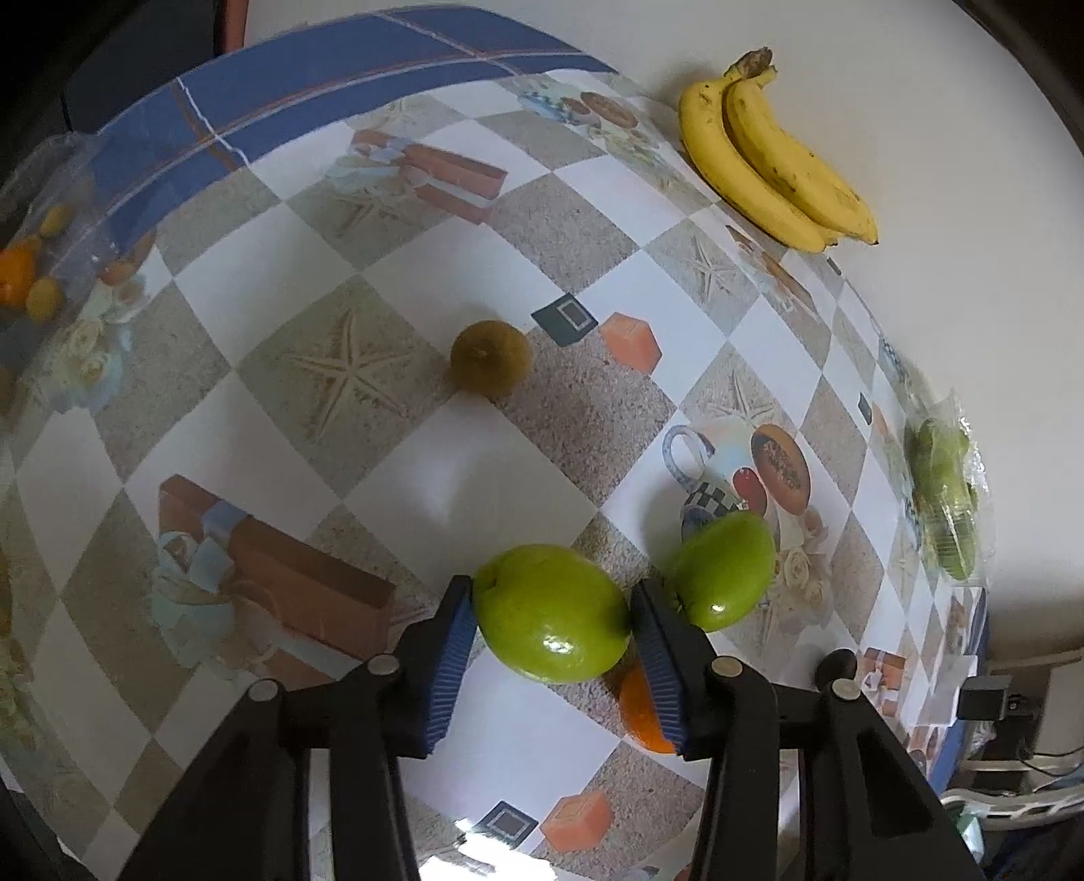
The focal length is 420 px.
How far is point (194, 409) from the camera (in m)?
0.11
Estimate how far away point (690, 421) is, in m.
0.18
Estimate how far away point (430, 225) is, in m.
0.15
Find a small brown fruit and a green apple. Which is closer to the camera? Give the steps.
Small brown fruit: pixel (491, 353), depth ≈ 12.9 cm
Green apple: pixel (551, 613), depth ≈ 10.2 cm
Depths: 10.2 < 12.9
Closer to the camera: green apple
